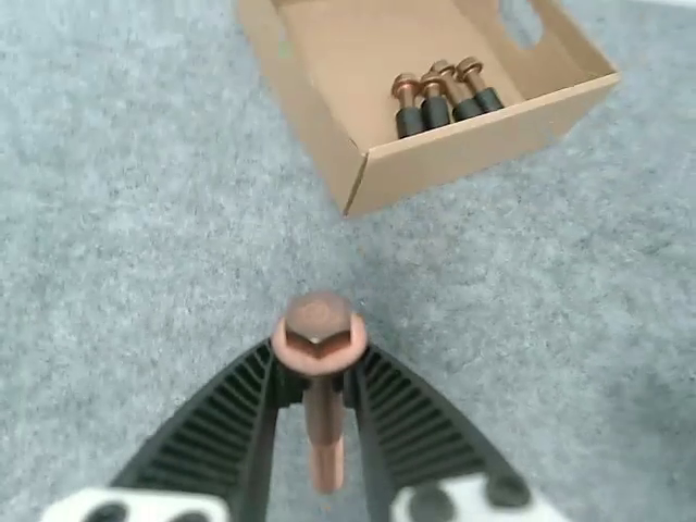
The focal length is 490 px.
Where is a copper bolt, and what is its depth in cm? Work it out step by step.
Pixel: (407, 84)
Edges: (406, 73), (406, 107)
Size in the image = 107 - 73 = 34 px
True size: about 2.4 cm
Distance = focal length * true size / size in the image = 490 * 2.4 / 34 = 34.6 cm
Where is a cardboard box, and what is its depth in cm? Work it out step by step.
Pixel: (332, 57)
Edges: (282, 107), (591, 107)
Size in the image = 591 - 282 = 309 px
True size: about 20.6 cm
Distance = focal length * true size / size in the image = 490 * 20.6 / 309 = 32.7 cm
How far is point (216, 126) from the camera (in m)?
0.318
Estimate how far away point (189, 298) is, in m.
0.269
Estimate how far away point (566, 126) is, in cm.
35.0
